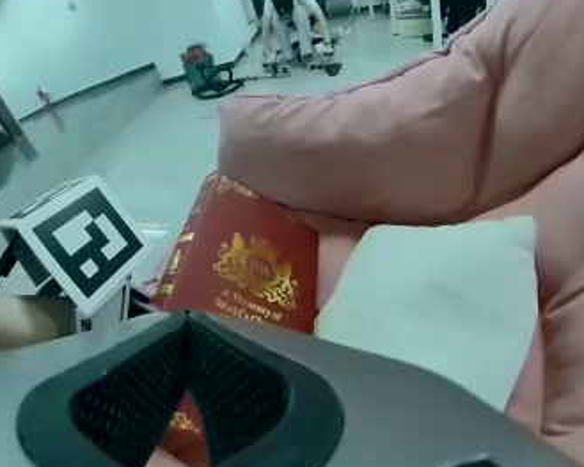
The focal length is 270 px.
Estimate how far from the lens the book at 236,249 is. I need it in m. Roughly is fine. 0.24 meters
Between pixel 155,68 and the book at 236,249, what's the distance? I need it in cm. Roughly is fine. 357 centimeters
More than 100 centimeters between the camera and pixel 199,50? yep
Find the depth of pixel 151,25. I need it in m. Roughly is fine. 2.25 meters
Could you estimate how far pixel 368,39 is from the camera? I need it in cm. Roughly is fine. 253 centimeters
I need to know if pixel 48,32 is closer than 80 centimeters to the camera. nope
